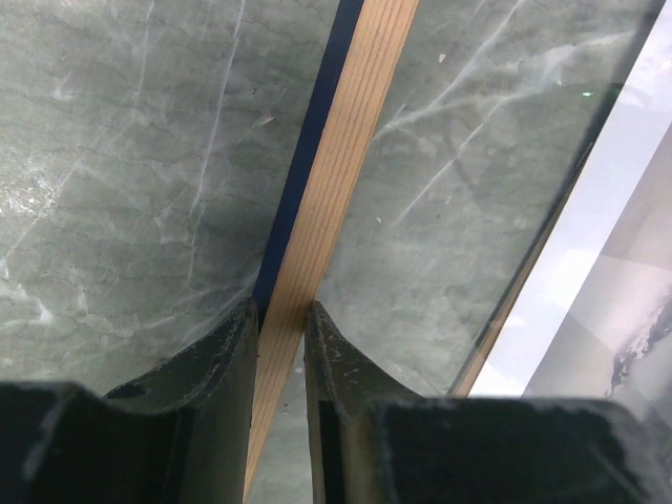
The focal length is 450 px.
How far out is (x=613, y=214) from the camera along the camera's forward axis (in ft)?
0.678

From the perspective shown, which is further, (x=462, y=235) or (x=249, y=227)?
(x=462, y=235)

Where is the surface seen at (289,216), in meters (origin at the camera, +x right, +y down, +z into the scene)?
(-0.015, -0.011, 0.142)

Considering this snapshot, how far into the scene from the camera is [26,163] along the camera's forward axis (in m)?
0.118

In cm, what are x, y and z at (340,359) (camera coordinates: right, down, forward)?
(0.1, 2.2, 9.4)

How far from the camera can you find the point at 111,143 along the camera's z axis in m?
0.124

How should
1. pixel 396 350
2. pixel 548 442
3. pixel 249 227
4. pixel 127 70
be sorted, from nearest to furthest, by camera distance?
pixel 548 442
pixel 127 70
pixel 249 227
pixel 396 350

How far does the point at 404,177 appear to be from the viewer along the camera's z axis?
165 mm

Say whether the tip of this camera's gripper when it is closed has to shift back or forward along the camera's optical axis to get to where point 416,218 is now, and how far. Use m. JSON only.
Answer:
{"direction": "forward", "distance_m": 0.026}

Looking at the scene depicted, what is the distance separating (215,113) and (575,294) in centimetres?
18.2

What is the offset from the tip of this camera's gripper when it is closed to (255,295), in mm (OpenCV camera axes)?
(-10, -3, 8)

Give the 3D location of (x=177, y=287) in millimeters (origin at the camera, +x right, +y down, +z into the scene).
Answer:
(-53, 12, 149)

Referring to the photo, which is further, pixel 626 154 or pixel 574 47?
pixel 626 154

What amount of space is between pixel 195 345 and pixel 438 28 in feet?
0.400

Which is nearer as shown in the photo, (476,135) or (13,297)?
(13,297)

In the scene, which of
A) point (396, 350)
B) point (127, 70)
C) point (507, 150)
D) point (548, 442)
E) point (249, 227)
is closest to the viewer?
point (548, 442)

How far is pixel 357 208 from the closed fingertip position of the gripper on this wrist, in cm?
4.5

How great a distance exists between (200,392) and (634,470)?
6.0cm

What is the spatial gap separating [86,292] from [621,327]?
0.252 m

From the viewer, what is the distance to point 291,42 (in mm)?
132

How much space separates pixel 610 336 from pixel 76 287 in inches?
9.89

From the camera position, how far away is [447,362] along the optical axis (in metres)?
0.213

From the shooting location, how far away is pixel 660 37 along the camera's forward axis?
178 millimetres

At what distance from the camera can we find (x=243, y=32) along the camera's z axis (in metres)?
0.126

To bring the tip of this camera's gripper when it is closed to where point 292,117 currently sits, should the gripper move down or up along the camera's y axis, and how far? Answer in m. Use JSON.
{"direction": "up", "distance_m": 0.060}

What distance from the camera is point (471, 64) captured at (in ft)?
0.514

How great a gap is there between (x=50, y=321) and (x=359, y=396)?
0.374ft
